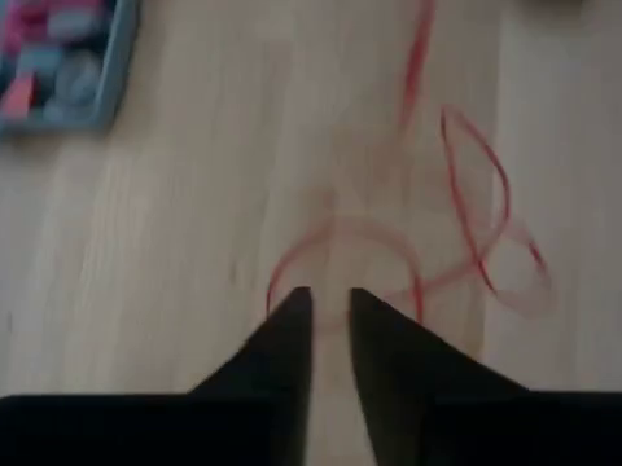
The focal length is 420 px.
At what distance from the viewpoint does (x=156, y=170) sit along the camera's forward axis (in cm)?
28.6

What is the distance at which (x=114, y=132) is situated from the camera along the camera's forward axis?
0.301 meters

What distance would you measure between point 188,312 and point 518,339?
0.616 ft

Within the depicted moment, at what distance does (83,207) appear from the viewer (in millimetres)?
294

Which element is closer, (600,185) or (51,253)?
(600,185)

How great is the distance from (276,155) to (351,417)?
16.1 centimetres

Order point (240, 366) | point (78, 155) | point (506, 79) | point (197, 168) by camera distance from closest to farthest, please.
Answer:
point (240, 366), point (506, 79), point (197, 168), point (78, 155)

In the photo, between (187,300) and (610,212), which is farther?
(187,300)

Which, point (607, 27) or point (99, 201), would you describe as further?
point (99, 201)

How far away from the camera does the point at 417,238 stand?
0.780 feet

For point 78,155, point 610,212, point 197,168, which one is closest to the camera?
point 610,212

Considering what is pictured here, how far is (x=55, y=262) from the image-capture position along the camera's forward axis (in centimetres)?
29.0

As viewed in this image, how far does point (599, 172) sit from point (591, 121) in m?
0.029

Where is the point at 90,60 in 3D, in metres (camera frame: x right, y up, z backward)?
(-0.159, 0.124, -0.293)

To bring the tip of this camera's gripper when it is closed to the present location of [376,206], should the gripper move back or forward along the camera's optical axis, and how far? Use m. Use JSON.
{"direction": "forward", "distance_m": 0.137}

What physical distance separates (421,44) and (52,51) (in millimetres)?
265

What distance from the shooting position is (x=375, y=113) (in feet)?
0.848

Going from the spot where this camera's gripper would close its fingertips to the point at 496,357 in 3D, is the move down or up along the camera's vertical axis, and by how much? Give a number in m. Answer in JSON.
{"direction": "down", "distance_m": 0.044}

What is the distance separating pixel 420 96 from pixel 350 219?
0.280 ft

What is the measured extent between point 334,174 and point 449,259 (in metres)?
0.083

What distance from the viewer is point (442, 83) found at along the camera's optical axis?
0.253 m

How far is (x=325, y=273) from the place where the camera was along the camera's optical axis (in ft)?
0.805

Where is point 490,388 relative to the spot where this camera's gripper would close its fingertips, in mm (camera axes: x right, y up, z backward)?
(20, -2, 50)

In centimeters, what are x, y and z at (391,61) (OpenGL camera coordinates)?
(5.0, 10.6, -26.2)

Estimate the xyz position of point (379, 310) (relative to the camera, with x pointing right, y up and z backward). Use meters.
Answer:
(0.015, -0.017, -0.092)

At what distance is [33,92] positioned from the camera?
12.03 inches

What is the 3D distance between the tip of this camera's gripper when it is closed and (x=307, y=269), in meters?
0.139
